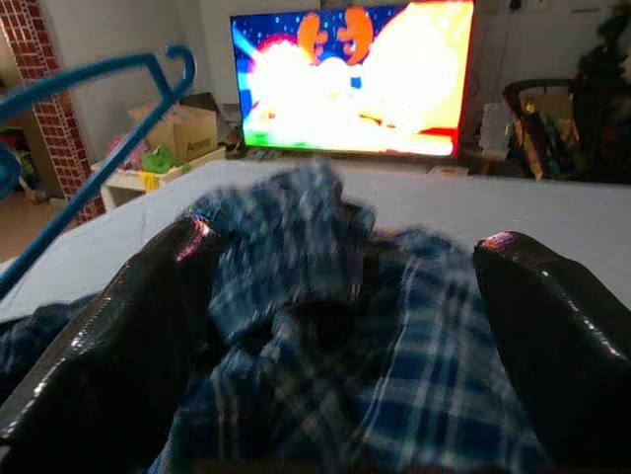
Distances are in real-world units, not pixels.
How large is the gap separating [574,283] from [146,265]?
0.257ft

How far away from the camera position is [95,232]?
49.3cm

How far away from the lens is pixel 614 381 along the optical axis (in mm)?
60

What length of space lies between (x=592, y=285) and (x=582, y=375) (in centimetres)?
1.7

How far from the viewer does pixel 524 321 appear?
0.081 metres

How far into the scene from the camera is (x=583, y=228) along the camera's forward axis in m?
0.459

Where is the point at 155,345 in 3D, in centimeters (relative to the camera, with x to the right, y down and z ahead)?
(-2.7, 1.9, 6.9)

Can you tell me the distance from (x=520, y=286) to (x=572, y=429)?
26mm

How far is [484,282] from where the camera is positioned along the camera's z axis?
0.323 ft

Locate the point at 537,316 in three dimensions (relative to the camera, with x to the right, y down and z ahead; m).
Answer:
(0.043, 0.016, 0.076)

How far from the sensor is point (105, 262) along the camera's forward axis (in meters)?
0.423

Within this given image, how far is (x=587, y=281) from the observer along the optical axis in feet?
0.240

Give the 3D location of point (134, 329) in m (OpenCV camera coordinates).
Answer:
(-0.029, 0.016, 0.064)

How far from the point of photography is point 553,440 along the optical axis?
73mm

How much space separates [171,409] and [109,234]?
0.464 m

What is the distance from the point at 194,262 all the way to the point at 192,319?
12 mm

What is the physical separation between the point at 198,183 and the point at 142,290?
641 mm

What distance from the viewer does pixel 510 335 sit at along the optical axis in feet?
0.285
